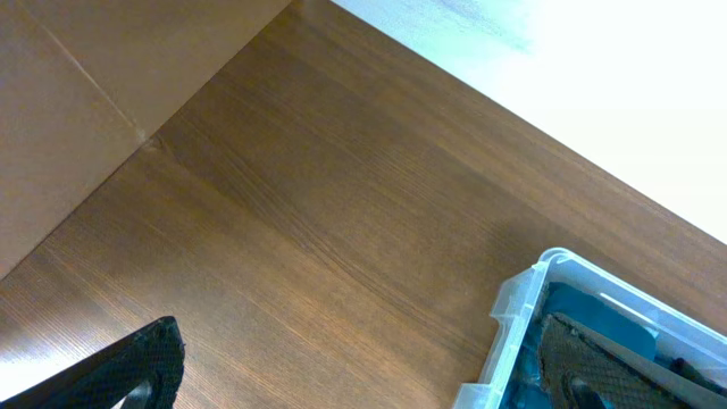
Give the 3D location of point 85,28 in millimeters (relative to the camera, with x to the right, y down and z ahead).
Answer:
(-304, -192, 397)

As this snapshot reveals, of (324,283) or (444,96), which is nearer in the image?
(324,283)

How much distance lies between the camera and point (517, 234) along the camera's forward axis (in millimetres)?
590

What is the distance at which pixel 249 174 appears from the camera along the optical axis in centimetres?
57.9

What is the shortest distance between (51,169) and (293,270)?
333mm

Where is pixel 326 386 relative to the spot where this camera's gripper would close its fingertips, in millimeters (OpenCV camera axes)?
(-51, 209, 396)

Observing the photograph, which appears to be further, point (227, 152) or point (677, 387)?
point (227, 152)

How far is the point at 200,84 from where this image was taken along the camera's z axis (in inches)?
24.16

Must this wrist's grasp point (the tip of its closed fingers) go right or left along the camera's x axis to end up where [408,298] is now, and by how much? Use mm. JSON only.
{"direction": "right", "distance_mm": 64}

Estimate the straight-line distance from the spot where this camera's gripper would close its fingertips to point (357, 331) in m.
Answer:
0.447

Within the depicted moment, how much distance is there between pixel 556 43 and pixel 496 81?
123mm

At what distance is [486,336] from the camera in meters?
0.533

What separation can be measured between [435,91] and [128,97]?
48.3 cm

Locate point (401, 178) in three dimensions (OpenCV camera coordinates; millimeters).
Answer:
(59, -43, 602)

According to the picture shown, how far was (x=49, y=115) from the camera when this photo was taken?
1.372 feet

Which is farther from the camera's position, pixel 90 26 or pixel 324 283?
pixel 324 283

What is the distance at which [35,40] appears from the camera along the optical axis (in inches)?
14.29

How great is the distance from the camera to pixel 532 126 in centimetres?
66.3

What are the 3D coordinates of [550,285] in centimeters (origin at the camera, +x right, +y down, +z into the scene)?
(24.3, 10.5, 48.3)

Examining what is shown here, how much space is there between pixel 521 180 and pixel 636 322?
0.261m

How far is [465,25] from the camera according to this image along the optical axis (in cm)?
58.3

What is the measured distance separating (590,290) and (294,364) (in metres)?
0.400

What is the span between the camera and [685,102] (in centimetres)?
48.3

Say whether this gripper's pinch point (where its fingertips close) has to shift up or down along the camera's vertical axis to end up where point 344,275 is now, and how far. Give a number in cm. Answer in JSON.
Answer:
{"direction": "down", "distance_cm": 6.9}

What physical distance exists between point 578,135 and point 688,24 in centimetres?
22.7

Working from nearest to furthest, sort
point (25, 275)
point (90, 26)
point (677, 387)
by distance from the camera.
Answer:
1. point (677, 387)
2. point (90, 26)
3. point (25, 275)

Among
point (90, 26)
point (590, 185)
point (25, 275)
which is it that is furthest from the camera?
point (590, 185)
